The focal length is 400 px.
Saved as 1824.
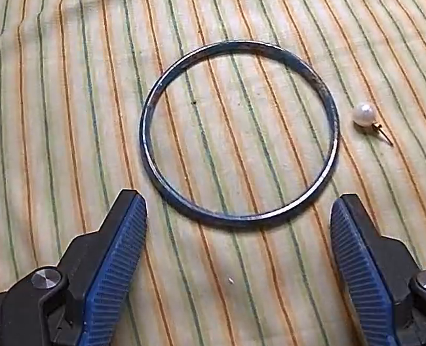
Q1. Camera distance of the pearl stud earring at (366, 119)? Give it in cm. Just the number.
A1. 13.5

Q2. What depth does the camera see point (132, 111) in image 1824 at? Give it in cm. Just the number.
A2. 14.0

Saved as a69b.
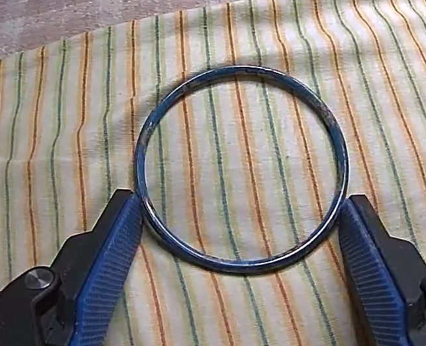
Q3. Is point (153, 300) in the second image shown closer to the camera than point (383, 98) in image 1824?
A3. yes

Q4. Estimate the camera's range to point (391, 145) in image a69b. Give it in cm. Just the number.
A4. 12.6

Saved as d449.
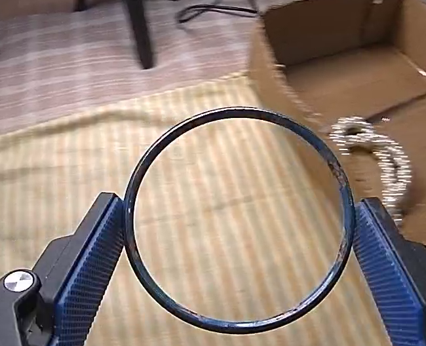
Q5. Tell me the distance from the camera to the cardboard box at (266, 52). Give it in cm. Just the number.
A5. 25.3

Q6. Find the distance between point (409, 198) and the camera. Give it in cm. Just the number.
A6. 25.7

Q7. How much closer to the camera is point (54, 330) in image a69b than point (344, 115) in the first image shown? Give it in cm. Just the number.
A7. 6.7

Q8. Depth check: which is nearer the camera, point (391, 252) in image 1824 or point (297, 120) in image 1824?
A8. point (391, 252) in image 1824

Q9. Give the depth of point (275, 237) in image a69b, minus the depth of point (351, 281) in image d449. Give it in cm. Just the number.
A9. -11.4

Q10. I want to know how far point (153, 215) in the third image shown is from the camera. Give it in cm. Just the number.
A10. 25.8

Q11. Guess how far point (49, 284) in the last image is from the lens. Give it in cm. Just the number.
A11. 7.9

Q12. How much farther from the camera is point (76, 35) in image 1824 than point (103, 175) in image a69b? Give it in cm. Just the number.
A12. 2.4

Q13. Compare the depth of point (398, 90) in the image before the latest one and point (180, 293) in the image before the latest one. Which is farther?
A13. point (398, 90) in the image before the latest one

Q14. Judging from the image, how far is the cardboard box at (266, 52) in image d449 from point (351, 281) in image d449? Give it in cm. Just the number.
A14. 15.6

